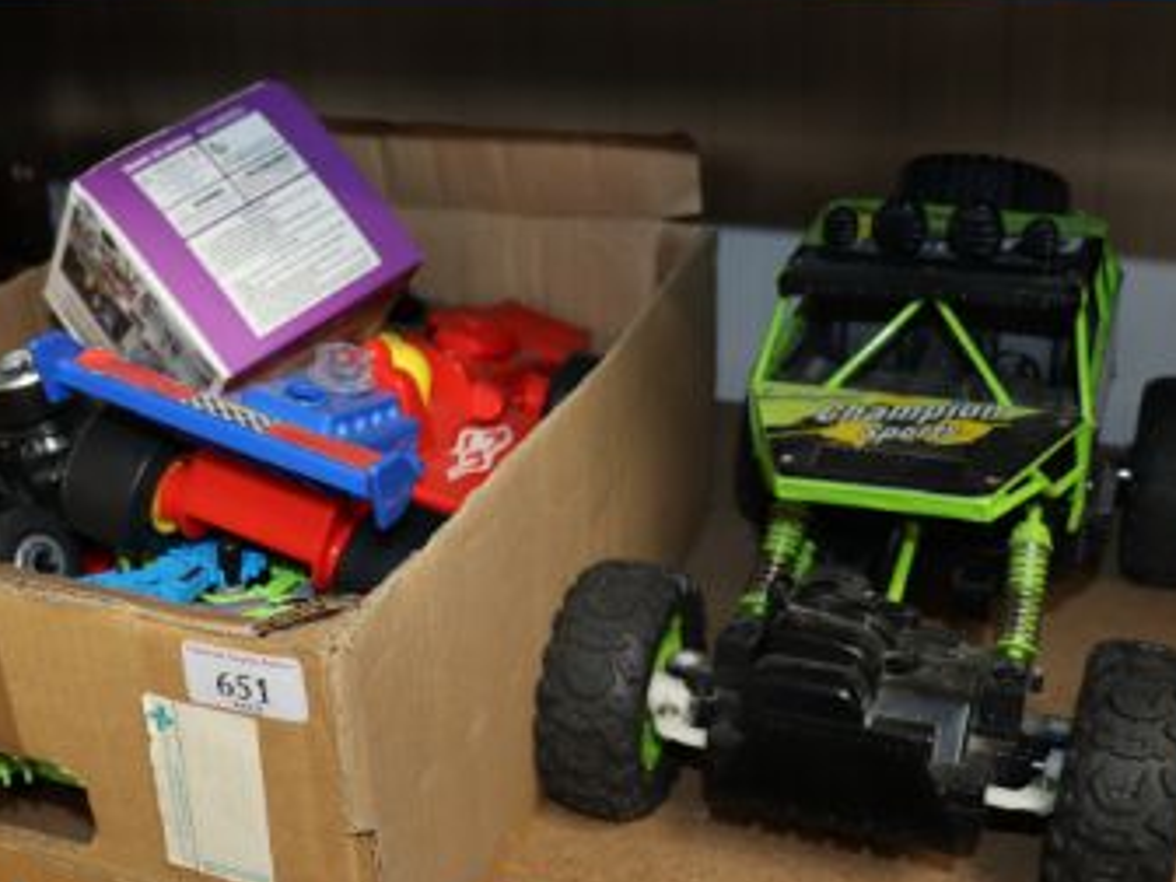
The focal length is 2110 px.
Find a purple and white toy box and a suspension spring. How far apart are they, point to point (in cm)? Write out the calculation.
Purple and white toy box: pixel (225, 243), depth ≈ 100.8 cm
Suspension spring: pixel (1023, 589), depth ≈ 93.2 cm
Difference in the image plane ≈ 39.6 cm
Depth difference = 100.8 - 93.2 = 7.6 cm
Distance = √(difference in the image plane² + depth difference²) = √(39.6² + 7.6²) = 40.3 cm
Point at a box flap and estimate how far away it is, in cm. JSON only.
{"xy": [526, 173], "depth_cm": 117.1}
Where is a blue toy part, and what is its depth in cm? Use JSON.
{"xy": [229, 425], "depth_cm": 94.0}
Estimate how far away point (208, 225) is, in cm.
100.6
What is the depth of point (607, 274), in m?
1.180
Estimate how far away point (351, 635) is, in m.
0.744
